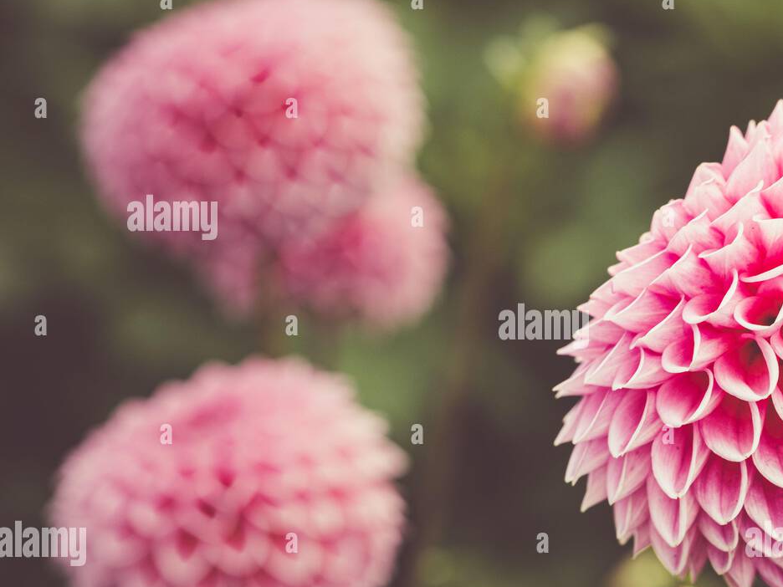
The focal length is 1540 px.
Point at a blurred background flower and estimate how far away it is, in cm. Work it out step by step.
Position in the image: (232, 511)
Opposite edges: (63, 566), (406, 461)
Apparent size = √((406 - 63)² + (566 - 461)²) = 359 px
True size ≈ 9.8 cm
Depth = focal length × true size / apparent size = 1540 × 9.8 / 359 = 42.0 cm
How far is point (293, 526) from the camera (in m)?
0.41
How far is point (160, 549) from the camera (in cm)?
41.4
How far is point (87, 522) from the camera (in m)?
0.43
